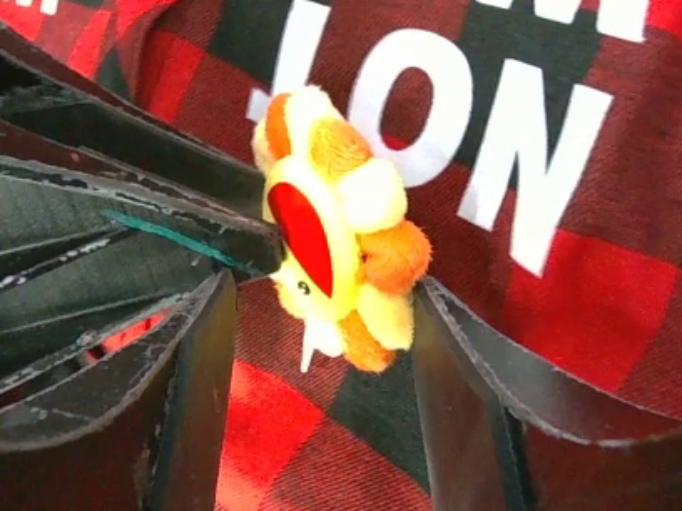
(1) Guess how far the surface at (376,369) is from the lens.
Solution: The camera is separated from the surface at (376,369) by 15.3 cm.
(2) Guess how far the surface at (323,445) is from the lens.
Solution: The camera is separated from the surface at (323,445) by 17.2 cm.
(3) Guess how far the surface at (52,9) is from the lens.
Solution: The camera is separated from the surface at (52,9) by 22.2 cm.
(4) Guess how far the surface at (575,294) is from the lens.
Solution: The camera is separated from the surface at (575,294) by 13.4 cm.
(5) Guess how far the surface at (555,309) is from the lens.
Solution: The camera is separated from the surface at (555,309) by 13.7 cm.
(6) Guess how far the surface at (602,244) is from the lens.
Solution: The camera is separated from the surface at (602,244) by 13.0 cm.
